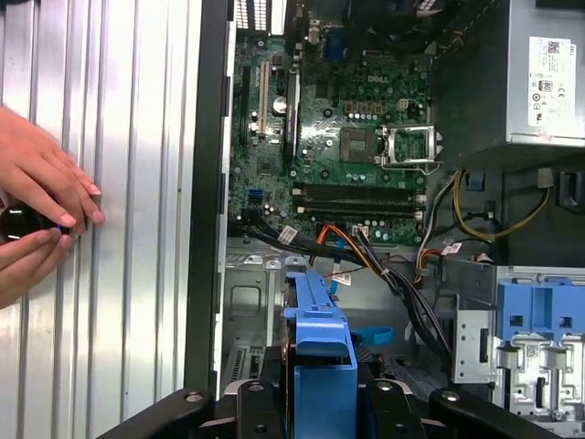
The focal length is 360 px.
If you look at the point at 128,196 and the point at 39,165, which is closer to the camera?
the point at 39,165

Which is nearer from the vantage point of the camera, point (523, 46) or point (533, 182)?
point (523, 46)

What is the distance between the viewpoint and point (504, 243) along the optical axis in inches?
16.96

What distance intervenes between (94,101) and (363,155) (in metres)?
0.336

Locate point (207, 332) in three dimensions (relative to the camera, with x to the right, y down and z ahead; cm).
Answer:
(-6.2, 8.2, 27.2)

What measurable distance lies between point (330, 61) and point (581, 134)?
0.271 m

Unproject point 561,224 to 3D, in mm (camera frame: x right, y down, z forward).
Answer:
(267, 1, 353)

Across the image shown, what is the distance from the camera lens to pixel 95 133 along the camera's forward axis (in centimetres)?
44.2

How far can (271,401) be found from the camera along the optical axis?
4.01 inches

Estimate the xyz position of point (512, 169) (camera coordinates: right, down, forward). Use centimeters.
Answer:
(26.0, -6.3, 42.0)

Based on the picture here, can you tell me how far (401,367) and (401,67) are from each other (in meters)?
0.364

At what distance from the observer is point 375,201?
436 millimetres

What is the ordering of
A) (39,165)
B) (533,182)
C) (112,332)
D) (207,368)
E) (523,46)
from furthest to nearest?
(112,332)
(533,182)
(39,165)
(523,46)
(207,368)

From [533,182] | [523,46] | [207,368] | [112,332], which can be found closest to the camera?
[207,368]

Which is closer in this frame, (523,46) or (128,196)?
(523,46)

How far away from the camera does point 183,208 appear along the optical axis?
445 millimetres

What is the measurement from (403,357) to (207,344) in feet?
0.940

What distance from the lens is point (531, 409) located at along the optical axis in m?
0.301

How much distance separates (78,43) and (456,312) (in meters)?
0.517

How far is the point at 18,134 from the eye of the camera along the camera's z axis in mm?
389

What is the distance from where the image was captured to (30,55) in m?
0.437

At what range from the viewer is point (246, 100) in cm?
43.0

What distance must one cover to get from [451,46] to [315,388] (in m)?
0.424
